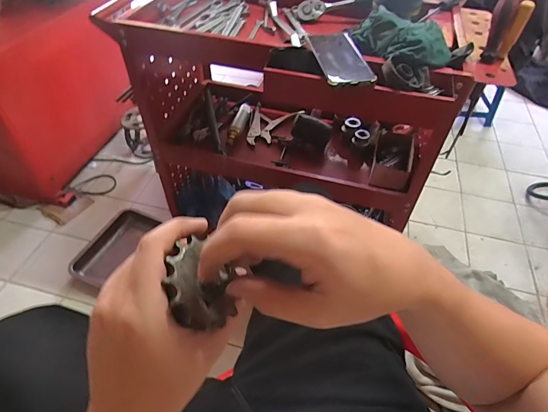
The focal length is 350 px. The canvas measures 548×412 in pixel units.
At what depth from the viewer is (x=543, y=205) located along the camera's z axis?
49.61 inches

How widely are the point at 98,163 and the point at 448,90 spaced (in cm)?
126.3

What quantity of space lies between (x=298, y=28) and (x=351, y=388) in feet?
2.29

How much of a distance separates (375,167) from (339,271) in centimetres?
69.7

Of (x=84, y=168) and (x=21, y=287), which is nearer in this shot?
(x=21, y=287)

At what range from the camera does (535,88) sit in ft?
5.18

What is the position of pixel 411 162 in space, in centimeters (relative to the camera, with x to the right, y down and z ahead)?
(33.4, -10.5, 85.3)

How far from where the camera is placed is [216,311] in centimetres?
21.0

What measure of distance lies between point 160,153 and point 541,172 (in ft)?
4.87

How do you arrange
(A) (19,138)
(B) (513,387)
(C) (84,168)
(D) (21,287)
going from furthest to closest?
(C) (84,168) > (A) (19,138) > (D) (21,287) > (B) (513,387)

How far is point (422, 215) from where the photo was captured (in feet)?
4.08

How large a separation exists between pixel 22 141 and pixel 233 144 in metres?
0.80

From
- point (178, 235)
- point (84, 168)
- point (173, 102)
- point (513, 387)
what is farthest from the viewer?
point (84, 168)

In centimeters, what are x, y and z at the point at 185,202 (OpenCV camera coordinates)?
(-27.4, -1.1, 109.4)

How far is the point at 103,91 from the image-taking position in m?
1.40

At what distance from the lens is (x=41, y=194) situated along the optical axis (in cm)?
121.9

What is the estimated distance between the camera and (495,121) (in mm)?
1538

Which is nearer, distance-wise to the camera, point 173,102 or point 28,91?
point 173,102

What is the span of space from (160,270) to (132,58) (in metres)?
0.66

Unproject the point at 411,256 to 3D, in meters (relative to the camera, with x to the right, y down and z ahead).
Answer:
(0.081, 0.030, 0.208)

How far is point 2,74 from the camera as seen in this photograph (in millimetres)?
1123

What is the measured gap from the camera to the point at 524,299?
1.02m
